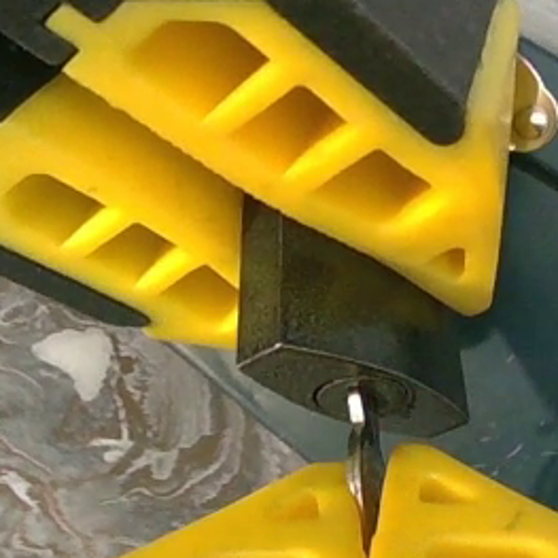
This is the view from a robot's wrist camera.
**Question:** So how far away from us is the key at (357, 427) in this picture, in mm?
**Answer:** 91 mm

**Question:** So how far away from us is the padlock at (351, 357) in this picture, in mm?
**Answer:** 91 mm

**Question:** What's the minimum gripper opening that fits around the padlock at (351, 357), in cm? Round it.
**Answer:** 2 cm

